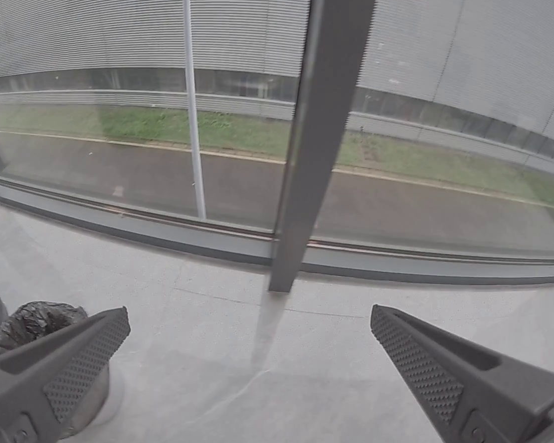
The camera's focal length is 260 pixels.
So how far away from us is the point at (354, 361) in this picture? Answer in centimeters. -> 62.9 centimeters
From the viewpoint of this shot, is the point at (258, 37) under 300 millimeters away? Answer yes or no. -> no
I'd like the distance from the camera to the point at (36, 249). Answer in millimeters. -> 671 millimeters
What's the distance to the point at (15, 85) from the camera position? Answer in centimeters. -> 46.2 centimeters
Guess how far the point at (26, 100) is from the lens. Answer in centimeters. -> 49.9 centimeters
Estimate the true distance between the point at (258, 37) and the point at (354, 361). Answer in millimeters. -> 767 millimeters
